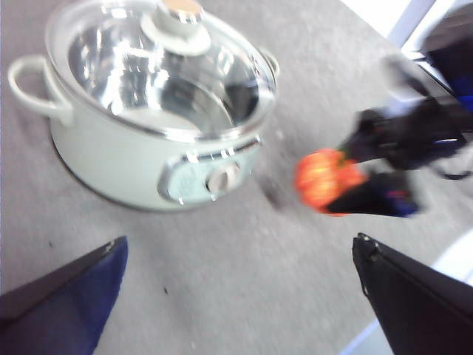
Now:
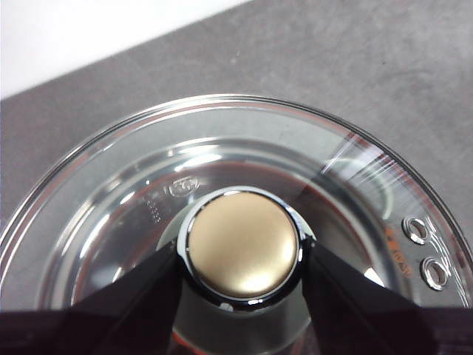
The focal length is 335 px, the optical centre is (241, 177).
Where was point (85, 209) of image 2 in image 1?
out of view
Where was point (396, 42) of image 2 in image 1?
[318, 44]
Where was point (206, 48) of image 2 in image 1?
out of view
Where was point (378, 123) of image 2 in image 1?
[290, 81]
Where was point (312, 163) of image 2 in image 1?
out of view
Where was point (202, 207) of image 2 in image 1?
out of view
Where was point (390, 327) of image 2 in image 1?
on the gripper
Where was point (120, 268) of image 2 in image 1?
out of view
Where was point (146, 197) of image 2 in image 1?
out of view
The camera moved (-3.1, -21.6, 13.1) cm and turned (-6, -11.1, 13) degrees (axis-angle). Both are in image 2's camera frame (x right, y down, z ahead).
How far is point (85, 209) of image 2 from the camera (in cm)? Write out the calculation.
In image 1: out of view, so can't triangulate
Depth ≈ 17.2 cm
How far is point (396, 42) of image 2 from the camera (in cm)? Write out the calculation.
In image 1: (318, 44)
Lens distortion: small
Corrected for the turn = (318, 44) rotated by (6, 11.1, -13) degrees = (355, -32)
Parallax in y = -32 − 42 = -74 px
Pixels from centre = -32 − 177 = -209 px
Depth = (focal length × move down − pixels from centre × move ahead) / parallax = (335 × (-21.6) − (-209) × 13.1) / (-74) = (-7236 − (-2737.9)) / (-74) = -4498.1 / (-74) = 60.8 cm
